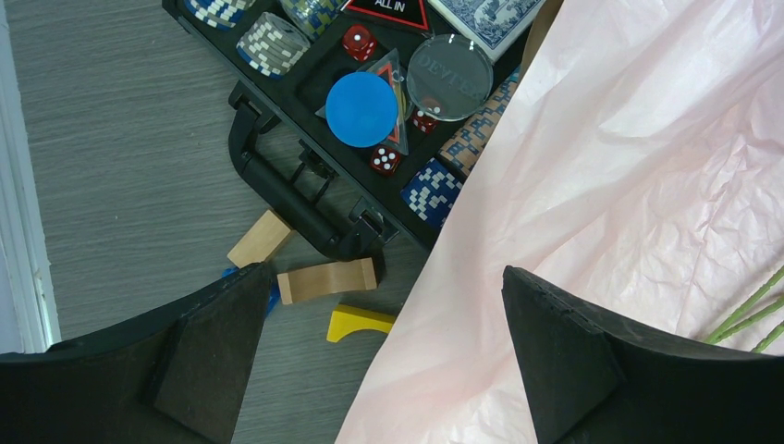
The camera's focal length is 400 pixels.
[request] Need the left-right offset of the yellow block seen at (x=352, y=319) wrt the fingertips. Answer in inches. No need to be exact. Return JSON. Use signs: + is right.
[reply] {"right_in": -1}
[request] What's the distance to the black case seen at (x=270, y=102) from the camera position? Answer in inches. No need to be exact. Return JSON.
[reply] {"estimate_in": 11}
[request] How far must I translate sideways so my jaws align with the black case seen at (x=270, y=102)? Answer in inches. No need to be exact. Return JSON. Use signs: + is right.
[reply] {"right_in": -3}
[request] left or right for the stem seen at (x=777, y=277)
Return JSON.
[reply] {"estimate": "right"}
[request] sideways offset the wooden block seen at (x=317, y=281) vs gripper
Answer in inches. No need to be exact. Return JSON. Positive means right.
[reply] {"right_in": -2}
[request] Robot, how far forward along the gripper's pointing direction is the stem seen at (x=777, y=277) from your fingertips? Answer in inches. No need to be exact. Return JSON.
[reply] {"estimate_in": 3}
